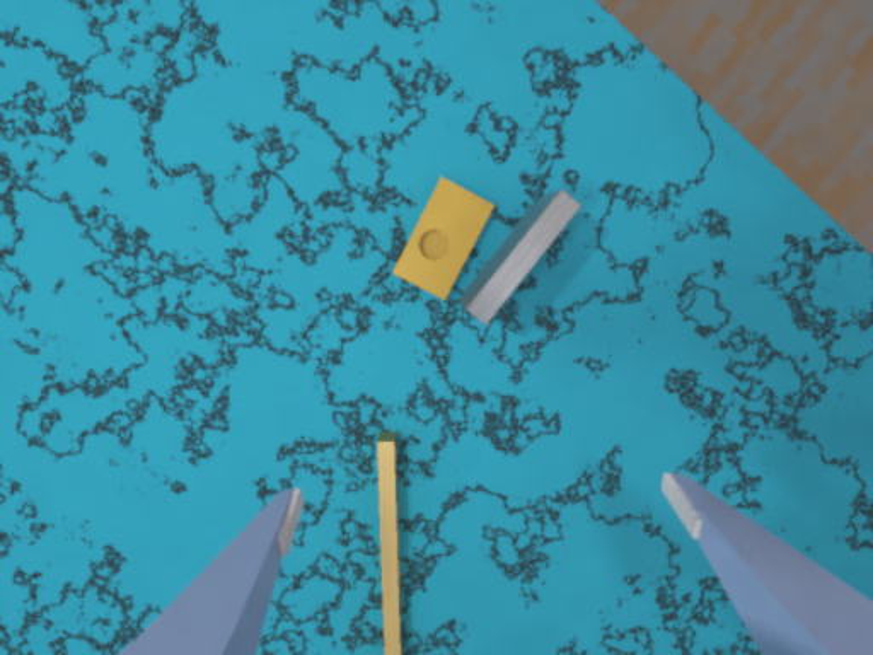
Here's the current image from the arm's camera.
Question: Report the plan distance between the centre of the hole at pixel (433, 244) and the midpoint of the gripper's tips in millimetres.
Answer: 54 mm

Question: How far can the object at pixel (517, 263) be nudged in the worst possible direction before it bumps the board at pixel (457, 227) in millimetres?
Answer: 8 mm

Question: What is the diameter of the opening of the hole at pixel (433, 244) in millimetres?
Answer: 19 mm

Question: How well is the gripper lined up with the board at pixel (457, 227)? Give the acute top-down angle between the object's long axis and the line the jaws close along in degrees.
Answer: 60°

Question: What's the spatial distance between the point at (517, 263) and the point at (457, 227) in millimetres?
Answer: 63 mm

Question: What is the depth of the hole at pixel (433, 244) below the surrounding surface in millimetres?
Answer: 6 mm

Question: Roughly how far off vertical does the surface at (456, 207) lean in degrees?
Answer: 90°

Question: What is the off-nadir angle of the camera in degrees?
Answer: 9°

